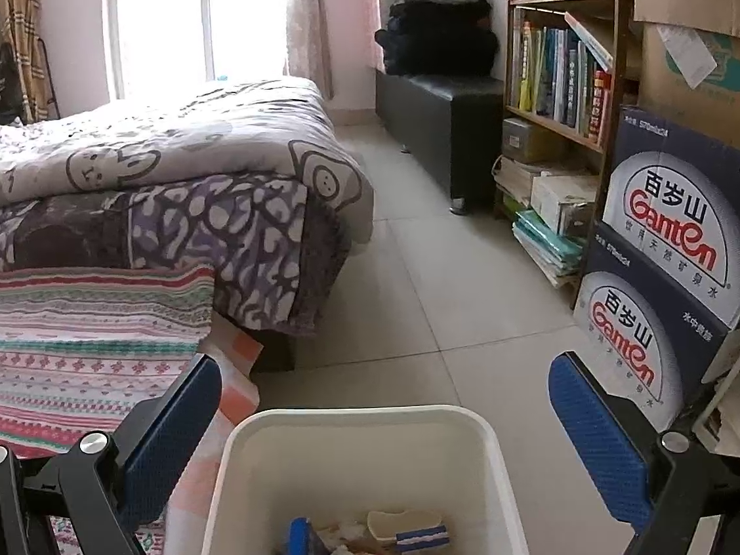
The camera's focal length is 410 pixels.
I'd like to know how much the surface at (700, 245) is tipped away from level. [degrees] approx. 89 deg
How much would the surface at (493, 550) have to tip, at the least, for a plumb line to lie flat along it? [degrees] approx. 1 deg
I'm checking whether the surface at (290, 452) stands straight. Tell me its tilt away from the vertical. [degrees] approx. 8 deg
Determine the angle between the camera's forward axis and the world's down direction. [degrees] approx. 56 deg
